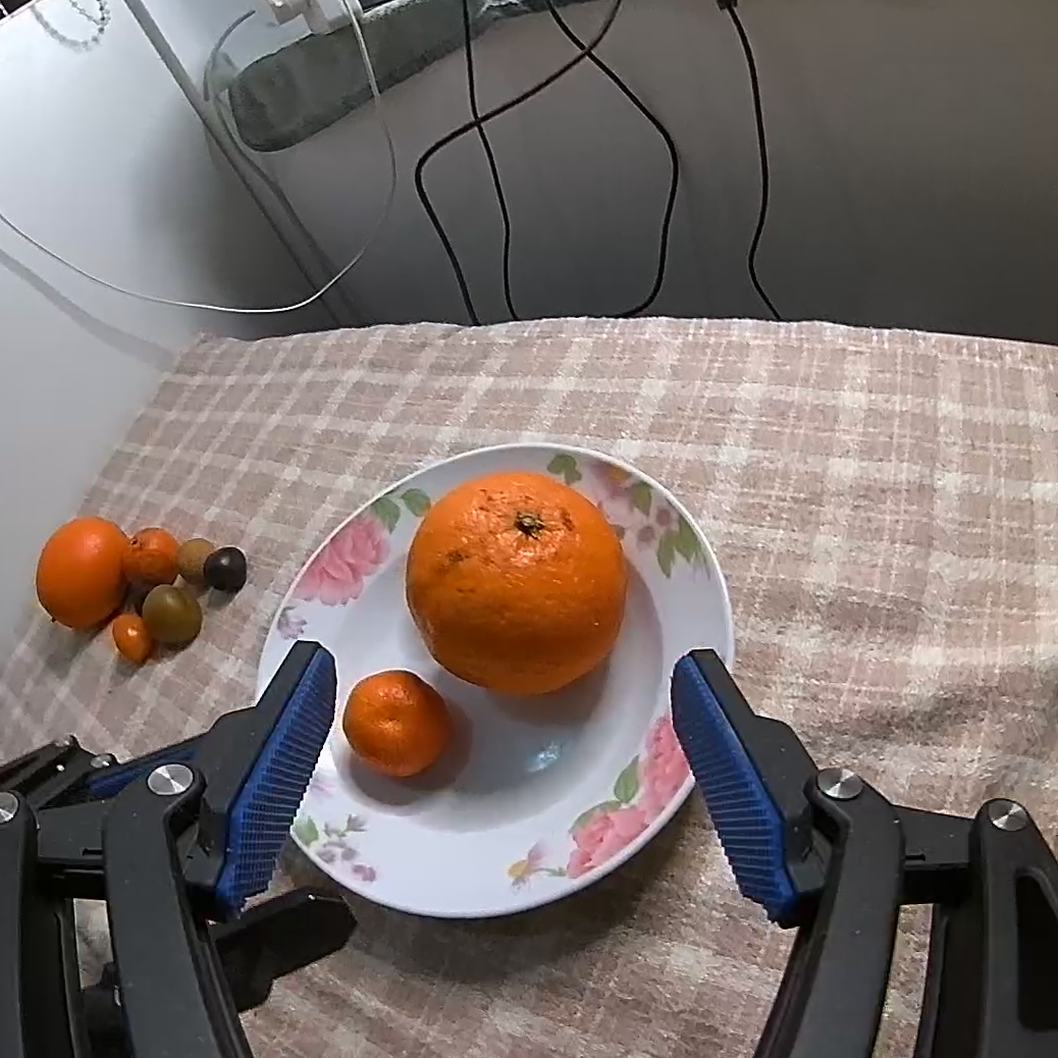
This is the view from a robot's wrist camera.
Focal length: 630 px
[INFO] the big orange located at <519, 576>_width: 6.8 centimetres
[INFO] Distance (the big orange located at <519, 576>, the flowered plate located at <546, 793>): 7.5 centimetres
